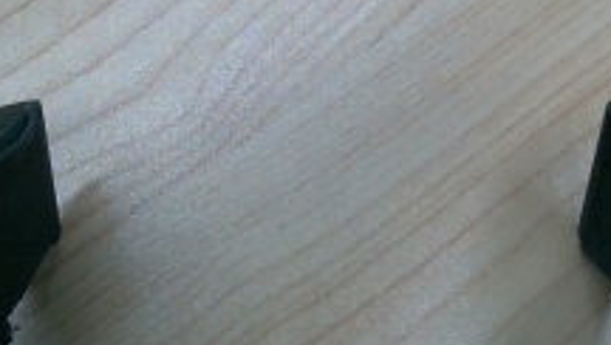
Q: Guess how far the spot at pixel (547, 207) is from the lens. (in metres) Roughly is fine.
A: 0.10 m
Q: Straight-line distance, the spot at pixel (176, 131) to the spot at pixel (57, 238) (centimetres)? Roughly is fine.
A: 3 cm
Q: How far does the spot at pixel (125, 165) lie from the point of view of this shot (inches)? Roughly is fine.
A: 4 in
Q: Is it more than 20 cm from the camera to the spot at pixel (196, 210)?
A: no
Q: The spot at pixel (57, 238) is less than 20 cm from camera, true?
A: yes
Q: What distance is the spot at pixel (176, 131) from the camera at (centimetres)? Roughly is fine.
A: 11 cm
